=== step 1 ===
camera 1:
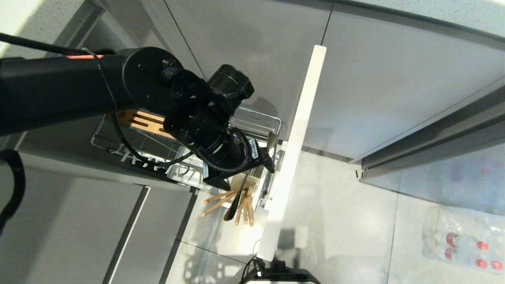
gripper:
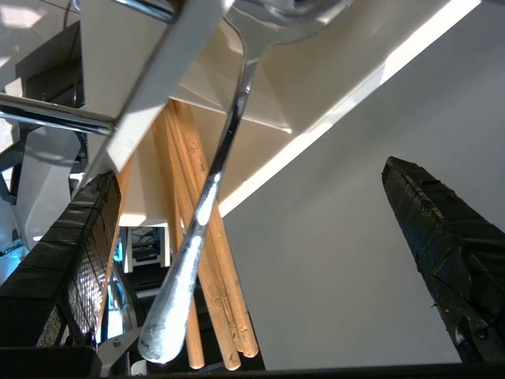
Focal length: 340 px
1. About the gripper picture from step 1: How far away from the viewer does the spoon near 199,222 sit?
14.7 centimeters
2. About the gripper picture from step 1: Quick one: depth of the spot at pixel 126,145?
12.7 centimeters
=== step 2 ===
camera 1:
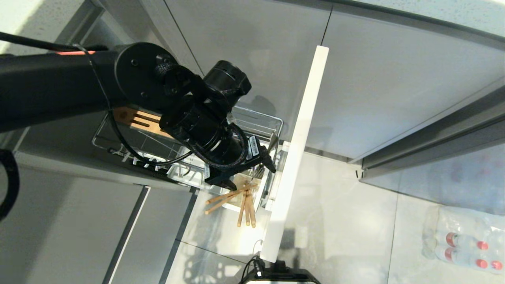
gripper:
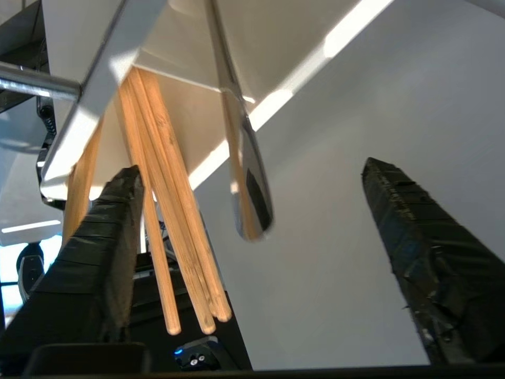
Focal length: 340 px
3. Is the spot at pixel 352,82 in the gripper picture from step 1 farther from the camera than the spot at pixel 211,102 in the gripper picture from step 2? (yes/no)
No
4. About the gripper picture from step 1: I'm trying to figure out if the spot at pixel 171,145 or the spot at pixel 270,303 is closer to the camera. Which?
The spot at pixel 171,145
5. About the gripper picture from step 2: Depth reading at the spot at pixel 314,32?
13.8 centimeters
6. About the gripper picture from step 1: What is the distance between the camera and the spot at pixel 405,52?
12.3 centimeters
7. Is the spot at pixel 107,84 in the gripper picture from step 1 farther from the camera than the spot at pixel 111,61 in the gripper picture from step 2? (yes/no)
Yes
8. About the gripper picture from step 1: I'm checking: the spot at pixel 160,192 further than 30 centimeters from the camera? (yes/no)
No
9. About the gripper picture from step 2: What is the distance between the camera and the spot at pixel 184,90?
18.0 centimeters
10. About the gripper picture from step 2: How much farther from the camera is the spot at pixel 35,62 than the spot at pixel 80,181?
38.9 centimeters
